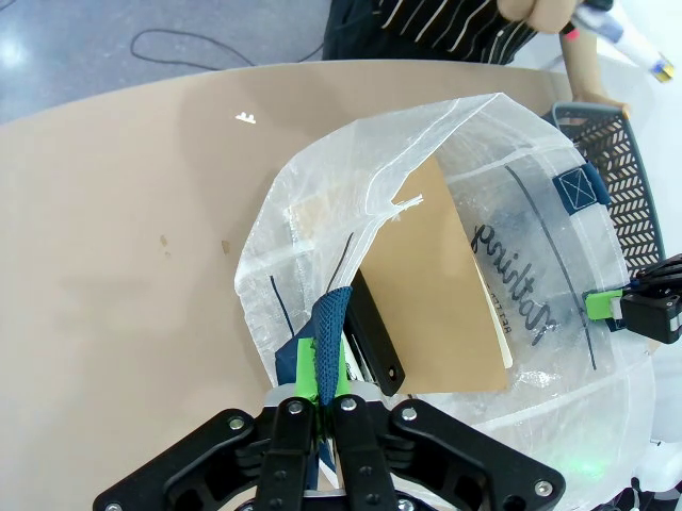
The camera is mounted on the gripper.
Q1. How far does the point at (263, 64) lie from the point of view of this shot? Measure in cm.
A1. ~131.0 centimeters

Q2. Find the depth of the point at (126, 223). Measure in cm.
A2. ~32.2 centimeters

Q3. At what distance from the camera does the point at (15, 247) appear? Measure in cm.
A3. ~27.6 centimeters

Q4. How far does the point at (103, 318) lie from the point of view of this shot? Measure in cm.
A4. ~30.6 centimeters

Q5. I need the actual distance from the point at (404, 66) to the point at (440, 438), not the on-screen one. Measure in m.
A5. ~0.477 meters

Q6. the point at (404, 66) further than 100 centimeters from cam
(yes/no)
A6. no

